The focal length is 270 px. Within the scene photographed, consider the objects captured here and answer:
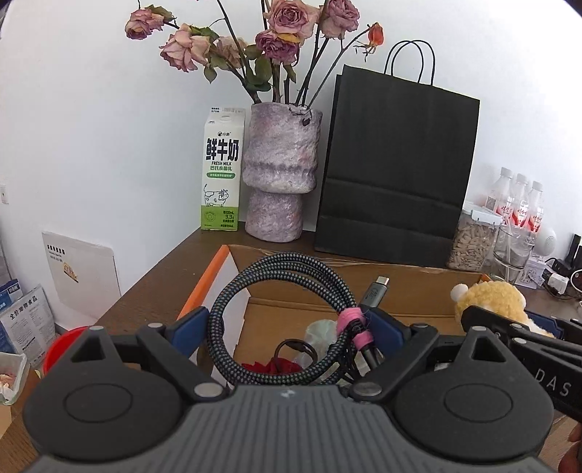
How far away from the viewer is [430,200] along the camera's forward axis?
418 mm

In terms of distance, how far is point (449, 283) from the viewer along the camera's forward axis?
11.55 inches

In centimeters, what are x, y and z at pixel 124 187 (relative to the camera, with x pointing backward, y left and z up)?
(-60.9, 43.1, 14.6)

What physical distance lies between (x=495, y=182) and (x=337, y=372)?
1.916 ft

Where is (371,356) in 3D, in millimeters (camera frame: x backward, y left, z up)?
(-115, -39, -53)

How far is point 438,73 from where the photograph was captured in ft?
1.378

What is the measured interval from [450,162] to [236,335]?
0.417 m

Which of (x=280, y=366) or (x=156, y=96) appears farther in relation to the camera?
(x=156, y=96)

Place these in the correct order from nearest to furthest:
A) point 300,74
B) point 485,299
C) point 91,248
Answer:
1. point 485,299
2. point 300,74
3. point 91,248

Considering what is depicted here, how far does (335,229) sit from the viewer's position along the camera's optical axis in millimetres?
459

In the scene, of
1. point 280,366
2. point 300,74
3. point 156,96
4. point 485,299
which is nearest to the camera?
point 485,299

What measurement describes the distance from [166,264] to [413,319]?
349mm

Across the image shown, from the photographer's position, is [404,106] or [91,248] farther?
[91,248]

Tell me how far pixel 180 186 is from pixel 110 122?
0.286 m

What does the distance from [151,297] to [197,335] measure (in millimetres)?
209

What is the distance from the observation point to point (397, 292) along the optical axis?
0.301 m

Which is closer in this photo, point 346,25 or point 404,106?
point 346,25

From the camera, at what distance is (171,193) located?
0.598 meters

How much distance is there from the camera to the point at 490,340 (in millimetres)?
74

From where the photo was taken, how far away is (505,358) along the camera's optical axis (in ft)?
0.204

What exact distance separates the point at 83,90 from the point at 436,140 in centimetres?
88.5

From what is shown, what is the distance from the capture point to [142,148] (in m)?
0.565

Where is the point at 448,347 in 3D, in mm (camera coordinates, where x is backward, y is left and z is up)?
(-80, -57, -37)
